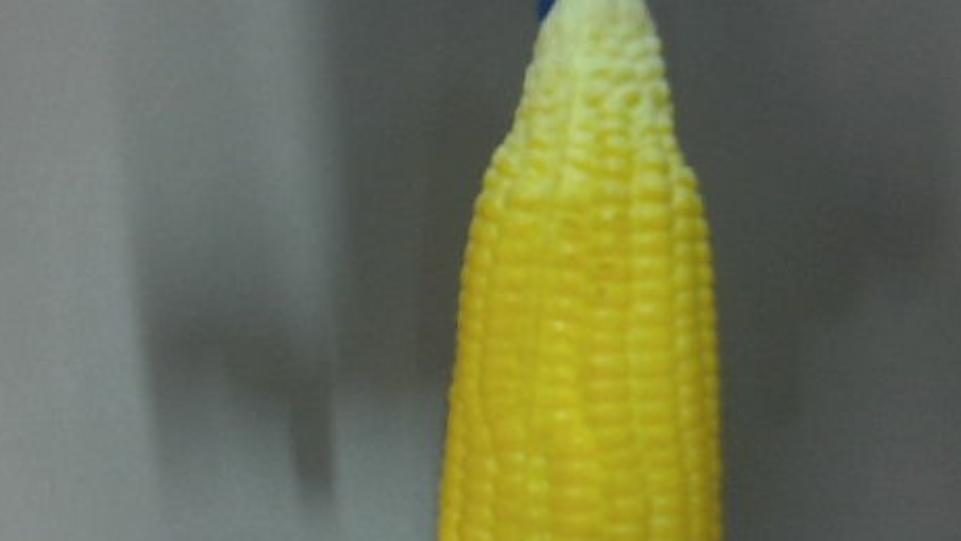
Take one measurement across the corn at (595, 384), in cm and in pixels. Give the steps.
True size ≈ 4.6 cm
Opposite edges: (453, 380), (716, 388)
Apparent size = sqrt((716 - 453)^2 + (388 - 380)^2) = 263 px
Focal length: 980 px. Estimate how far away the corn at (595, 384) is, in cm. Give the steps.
Depth = focal length * true size / apparent size = 980 * 4.6 / 263 = 17.1 cm
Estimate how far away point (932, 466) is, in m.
0.211
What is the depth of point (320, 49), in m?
0.187
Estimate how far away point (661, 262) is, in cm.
16.0
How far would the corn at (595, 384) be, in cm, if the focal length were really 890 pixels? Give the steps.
Depth = focal length * true size / apparent size = 890 * 4.6 / 263 = 15.6 cm
